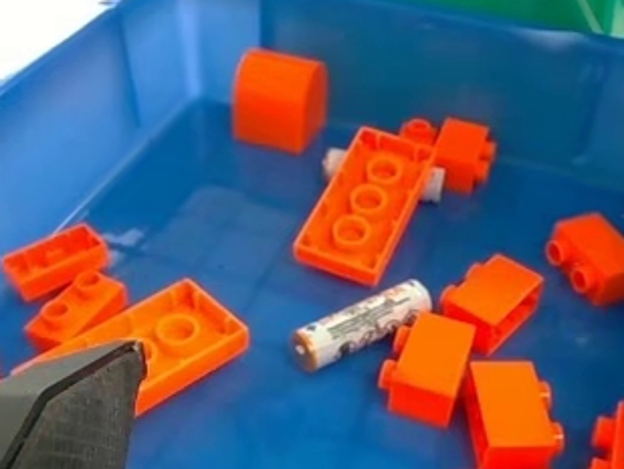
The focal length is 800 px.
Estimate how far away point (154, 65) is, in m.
0.327
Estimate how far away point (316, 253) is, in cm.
26.9
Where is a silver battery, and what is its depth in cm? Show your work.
Location: (370, 320)
Edge pixels: (296, 355), (427, 292)
Apparent span = √((427 - 296)² + (355 - 292)²) = 145 px
Actual span ≈ 4.7 cm
Depth = focal length · actual span / apparent span = 800 · 4.7 / 145 = 25.9 cm
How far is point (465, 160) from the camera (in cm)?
31.0
